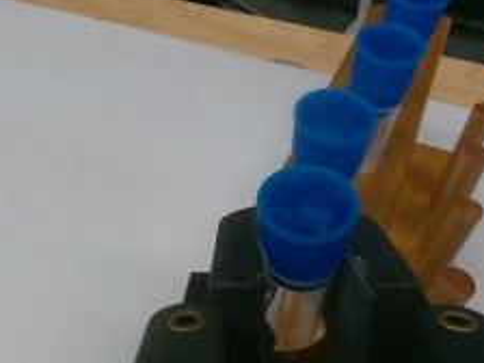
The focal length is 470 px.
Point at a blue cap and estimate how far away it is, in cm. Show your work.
Pixel: (307, 197)
Endpoints: (260, 227), (353, 227)
Size in the image = 353 - 260 = 93 px
Physical size ≈ 1.5 cm
Distance = focal length × physical size / size in the image = 470 × 1.5 / 93 = 7.6 cm
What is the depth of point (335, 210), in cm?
7.9
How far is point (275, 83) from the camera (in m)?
0.321
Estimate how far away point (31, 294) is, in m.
0.212
